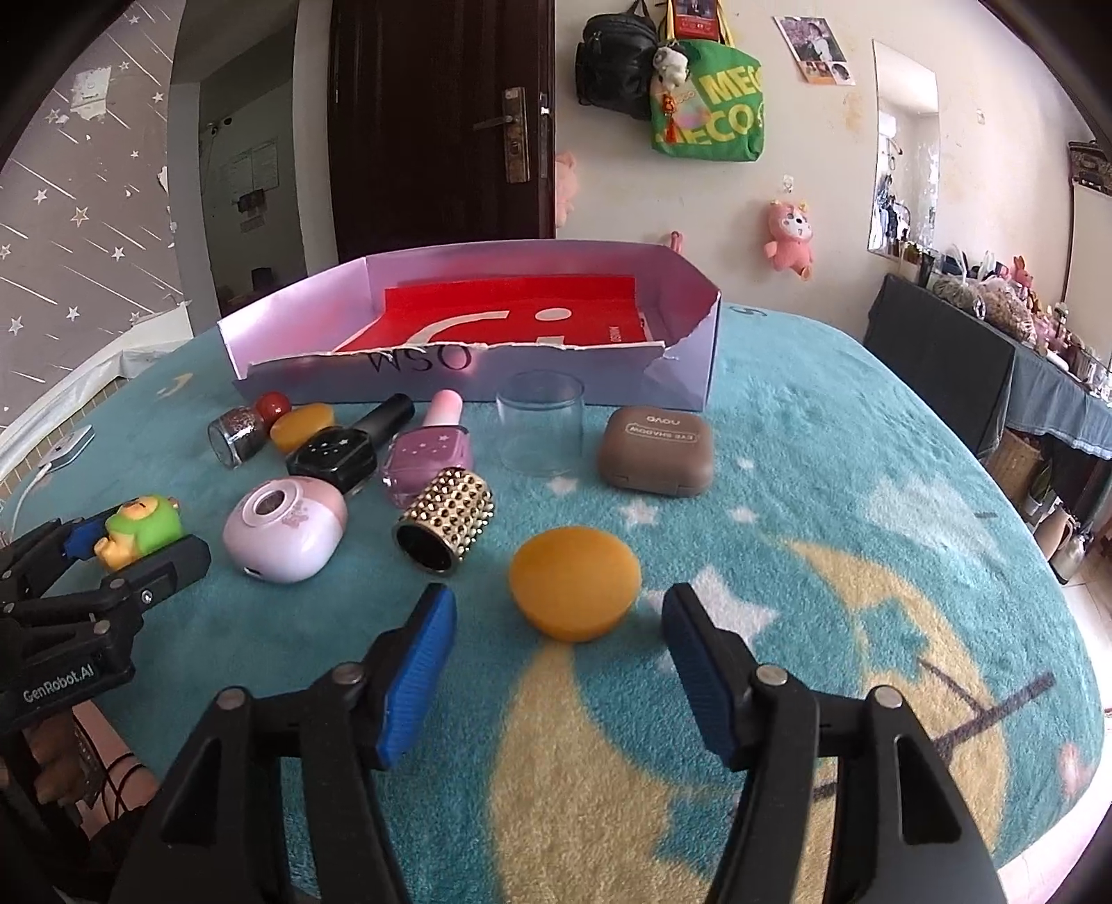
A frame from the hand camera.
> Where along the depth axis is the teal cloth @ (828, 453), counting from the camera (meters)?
It's 0.190 meters away.
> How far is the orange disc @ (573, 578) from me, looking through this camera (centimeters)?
Depth: 11.3 centimeters.
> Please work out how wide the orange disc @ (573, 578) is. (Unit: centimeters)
About 3.5 centimeters across.
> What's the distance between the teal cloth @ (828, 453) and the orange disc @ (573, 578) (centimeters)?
Estimated: 16.2 centimeters.
